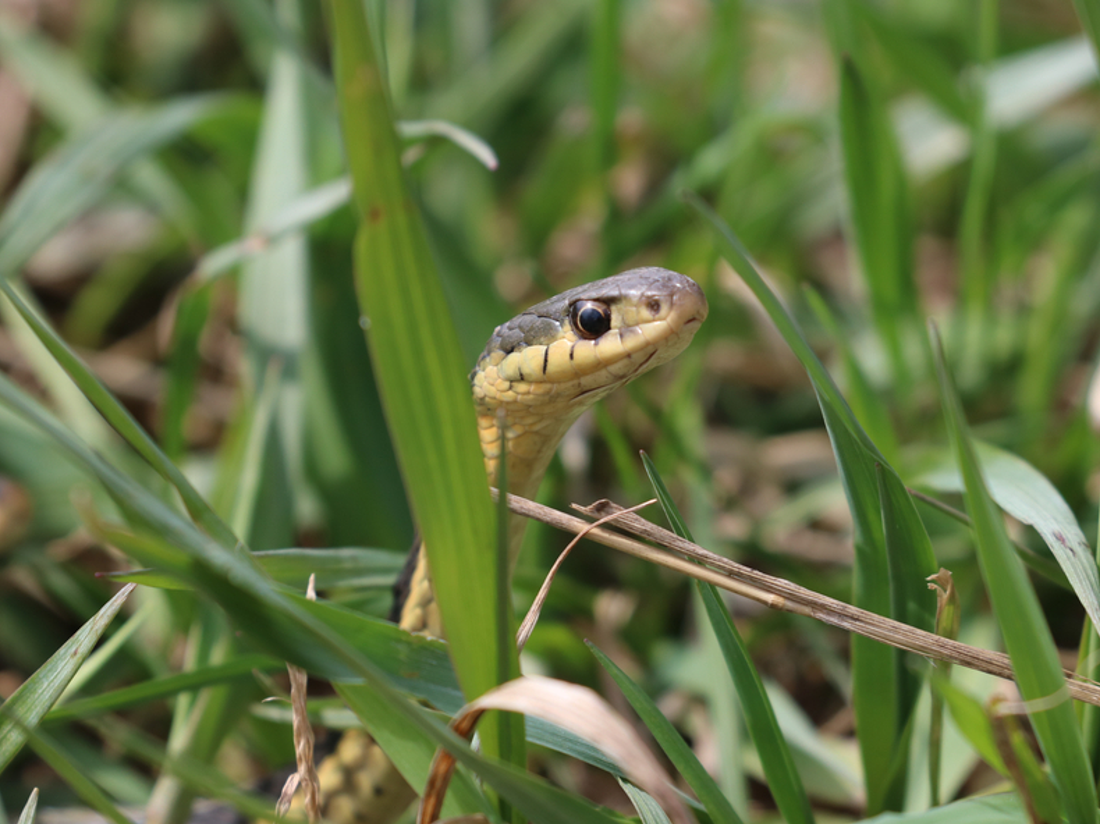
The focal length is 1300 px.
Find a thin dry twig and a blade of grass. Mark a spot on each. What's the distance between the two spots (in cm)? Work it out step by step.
Thin dry twig: at (552, 575), depth ≈ 11.7 cm
Blade of grass: at (868, 543), depth ≈ 12.7 cm
Gap across the image ≈ 3.0 cm
Depth gap = 12.7 - 11.7 = 1.0 cm
Straight-line distance = √(gap across the image² + depth gap²) = √(3.0² + 1.0²) = 3.2 cm
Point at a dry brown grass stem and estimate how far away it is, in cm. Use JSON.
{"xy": [865, 624], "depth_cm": 12.1}
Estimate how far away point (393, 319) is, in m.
0.102
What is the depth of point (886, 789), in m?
0.134
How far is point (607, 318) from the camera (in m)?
0.146
